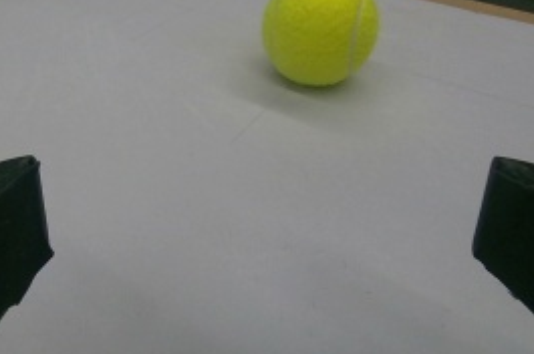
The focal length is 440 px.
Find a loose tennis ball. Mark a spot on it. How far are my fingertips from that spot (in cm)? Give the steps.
Where the fingertips would meet: at (257, 184), depth: about 11.2 cm
Loose tennis ball: at (321, 27), depth: about 22.6 cm
Forward = object depth - fingertip depth = 22.6 - 11.2 = 11.4 cm
Right of the fingertips: about 4.2 cm
Down from the fingertips: about -7.5 cm
Straight-line distance = sqrt(forward^2 + right^2 + down^2) = sqrt(11.4^2 + 4.2^2 + (-7.5)^2) = 14.3 cm
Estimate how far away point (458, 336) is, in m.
0.149
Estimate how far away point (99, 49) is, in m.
0.294
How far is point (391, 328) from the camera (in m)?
0.150
